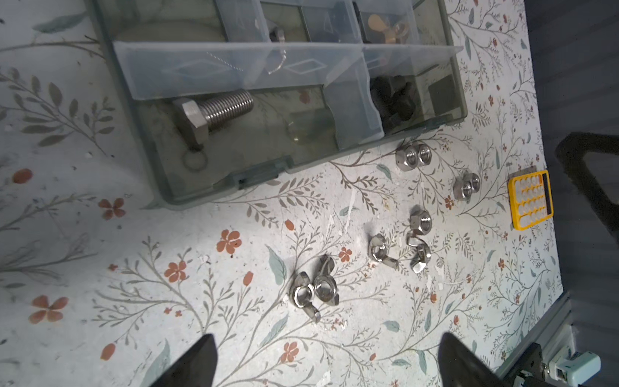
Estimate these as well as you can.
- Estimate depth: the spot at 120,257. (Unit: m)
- approx. 0.154 m
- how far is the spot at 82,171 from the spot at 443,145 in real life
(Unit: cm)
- approx. 35.5 cm
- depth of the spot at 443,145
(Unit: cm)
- approx. 32.5 cm
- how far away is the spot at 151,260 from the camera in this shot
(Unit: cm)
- approx. 16.1 cm
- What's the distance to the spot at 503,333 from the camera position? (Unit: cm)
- approx. 36.2 cm
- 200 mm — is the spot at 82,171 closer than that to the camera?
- yes
